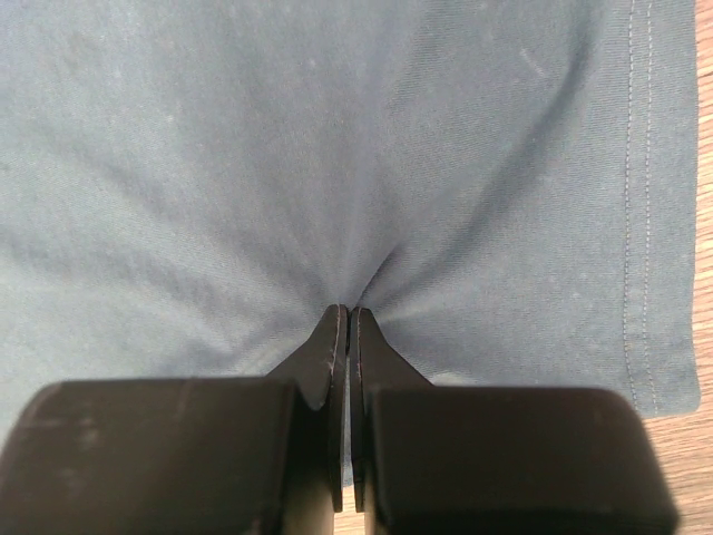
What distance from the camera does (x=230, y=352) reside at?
0.163 meters

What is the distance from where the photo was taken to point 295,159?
14.2 centimetres

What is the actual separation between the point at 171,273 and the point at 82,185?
4.1 centimetres

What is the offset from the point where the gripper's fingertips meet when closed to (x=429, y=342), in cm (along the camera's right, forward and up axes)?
(2.8, 0.7, -0.9)

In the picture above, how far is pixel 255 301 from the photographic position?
6.16 inches

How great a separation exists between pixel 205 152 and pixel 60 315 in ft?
0.280

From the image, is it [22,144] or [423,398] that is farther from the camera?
[22,144]

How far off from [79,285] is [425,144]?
0.433ft

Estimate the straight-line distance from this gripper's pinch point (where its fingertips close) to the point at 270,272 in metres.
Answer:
0.033

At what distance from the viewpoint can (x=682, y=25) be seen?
0.391ft

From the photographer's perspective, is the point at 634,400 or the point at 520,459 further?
the point at 634,400

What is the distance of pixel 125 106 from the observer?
0.139 meters

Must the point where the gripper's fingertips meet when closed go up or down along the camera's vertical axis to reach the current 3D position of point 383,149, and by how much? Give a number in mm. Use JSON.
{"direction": "up", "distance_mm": 55}

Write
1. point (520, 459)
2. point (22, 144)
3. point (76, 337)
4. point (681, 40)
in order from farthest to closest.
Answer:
1. point (76, 337)
2. point (22, 144)
3. point (681, 40)
4. point (520, 459)

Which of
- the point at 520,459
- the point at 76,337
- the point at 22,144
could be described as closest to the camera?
the point at 520,459

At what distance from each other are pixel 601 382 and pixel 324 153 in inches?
4.87

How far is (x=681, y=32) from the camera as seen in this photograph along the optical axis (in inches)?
4.71

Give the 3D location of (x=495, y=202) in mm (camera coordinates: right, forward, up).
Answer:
(44, 140, 21)

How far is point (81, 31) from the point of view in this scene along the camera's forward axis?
0.131 meters

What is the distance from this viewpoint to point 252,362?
16.5 centimetres

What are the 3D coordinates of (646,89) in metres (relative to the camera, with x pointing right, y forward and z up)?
(0.083, 0.125, 0.051)

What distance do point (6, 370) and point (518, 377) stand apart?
0.197m

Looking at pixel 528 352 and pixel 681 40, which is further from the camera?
pixel 528 352

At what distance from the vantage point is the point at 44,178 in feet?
0.482

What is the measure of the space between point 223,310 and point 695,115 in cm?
16.1

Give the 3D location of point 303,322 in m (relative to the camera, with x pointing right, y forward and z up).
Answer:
(-0.020, 0.160, -0.020)

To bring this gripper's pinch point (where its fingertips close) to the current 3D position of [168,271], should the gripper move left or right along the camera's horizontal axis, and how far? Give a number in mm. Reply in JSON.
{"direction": "left", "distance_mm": 64}
